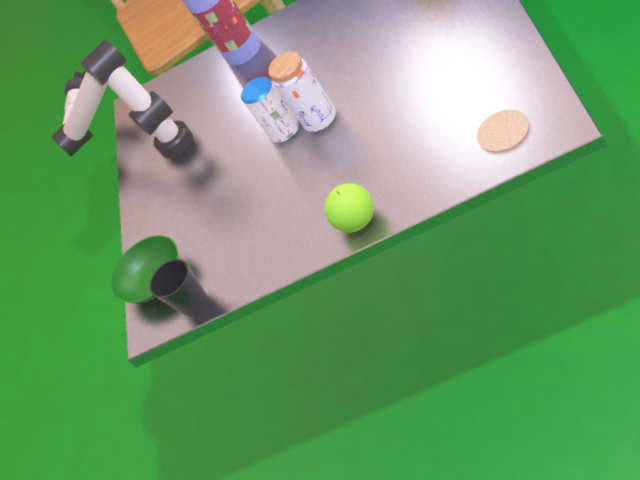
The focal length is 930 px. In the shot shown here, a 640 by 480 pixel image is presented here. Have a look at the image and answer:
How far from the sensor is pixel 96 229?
3.05 meters

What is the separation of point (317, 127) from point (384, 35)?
25.3 centimetres

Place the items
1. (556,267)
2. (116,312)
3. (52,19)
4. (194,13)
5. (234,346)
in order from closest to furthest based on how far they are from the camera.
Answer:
(194,13) → (556,267) → (234,346) → (116,312) → (52,19)

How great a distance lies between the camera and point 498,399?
2056mm

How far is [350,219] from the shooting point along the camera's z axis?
1.54 metres

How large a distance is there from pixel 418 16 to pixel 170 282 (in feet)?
2.35

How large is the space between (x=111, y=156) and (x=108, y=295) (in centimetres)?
62.5

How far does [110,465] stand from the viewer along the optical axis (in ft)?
8.03

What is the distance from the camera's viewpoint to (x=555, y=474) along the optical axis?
74.91 inches

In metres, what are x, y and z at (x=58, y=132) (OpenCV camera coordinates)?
(-0.556, -0.228, 1.985)

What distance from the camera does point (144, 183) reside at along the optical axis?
1.93 m

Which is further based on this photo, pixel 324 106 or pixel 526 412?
pixel 526 412

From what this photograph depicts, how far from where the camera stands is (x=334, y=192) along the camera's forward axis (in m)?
1.56

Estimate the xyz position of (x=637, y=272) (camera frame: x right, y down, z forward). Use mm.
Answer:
(708, 72, 2083)

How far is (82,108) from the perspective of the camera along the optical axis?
189.8 cm

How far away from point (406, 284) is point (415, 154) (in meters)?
0.77

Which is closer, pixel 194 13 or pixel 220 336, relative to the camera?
pixel 194 13
